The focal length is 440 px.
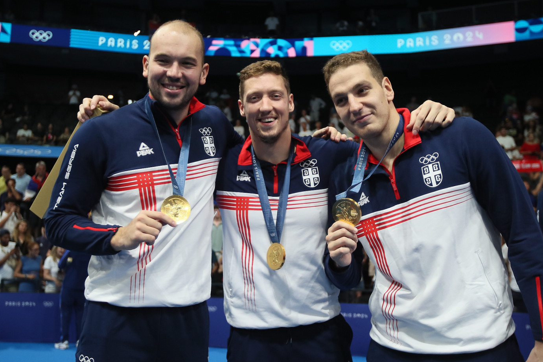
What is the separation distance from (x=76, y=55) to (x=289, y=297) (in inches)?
677

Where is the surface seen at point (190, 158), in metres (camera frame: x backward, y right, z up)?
(-2.42, -0.44, 0.12)

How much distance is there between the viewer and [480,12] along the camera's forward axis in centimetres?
1436

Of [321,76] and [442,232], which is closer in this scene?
[442,232]

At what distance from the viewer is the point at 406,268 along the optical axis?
2017 mm

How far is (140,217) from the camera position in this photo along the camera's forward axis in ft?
6.39

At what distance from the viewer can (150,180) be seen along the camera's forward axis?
2.26m

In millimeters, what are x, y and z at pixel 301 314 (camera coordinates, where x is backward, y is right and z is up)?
(-2375, 164, -720)

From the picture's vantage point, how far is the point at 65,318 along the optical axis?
7.02 metres

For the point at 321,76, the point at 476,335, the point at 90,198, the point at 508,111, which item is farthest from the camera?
the point at 321,76

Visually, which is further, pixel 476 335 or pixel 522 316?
pixel 522 316

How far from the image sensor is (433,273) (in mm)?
1965

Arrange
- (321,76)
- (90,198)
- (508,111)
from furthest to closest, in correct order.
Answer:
(321,76)
(508,111)
(90,198)

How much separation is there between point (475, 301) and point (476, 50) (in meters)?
15.6

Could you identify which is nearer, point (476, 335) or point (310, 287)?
point (476, 335)

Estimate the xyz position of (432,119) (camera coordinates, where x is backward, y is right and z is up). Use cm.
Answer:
(-204, 75, 29)

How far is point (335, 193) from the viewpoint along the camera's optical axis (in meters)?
2.37

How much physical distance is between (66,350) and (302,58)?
42.3 ft

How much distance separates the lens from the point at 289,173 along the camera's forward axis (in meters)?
2.52

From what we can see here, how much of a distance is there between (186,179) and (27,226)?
24.1 feet

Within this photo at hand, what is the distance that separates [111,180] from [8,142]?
1452 centimetres

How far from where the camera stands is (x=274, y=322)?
2.35 meters

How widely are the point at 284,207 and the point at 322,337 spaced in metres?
0.74
